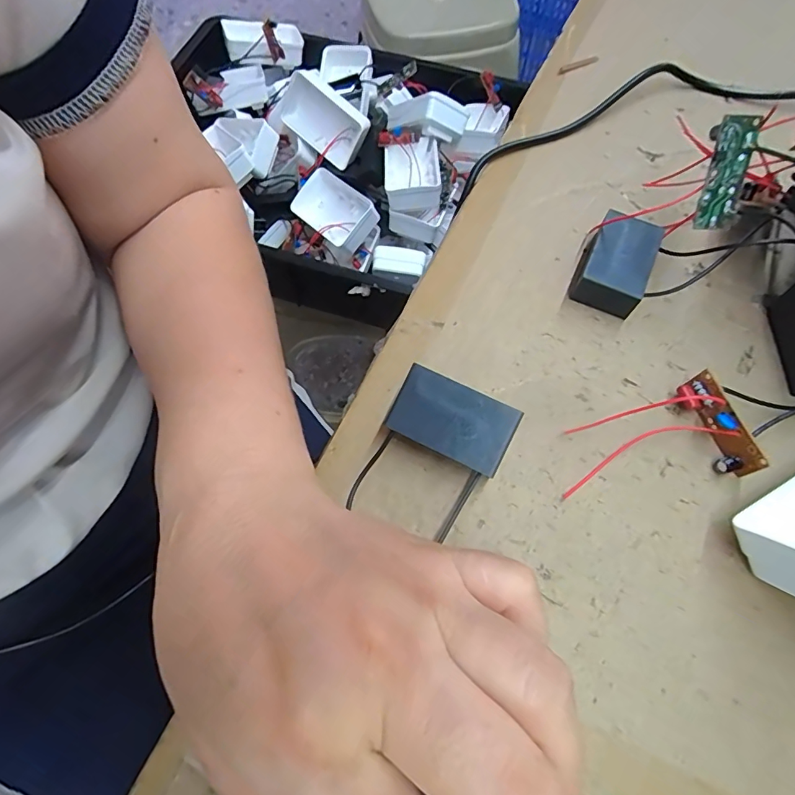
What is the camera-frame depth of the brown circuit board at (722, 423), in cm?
19.7
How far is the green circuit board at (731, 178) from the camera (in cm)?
20.5
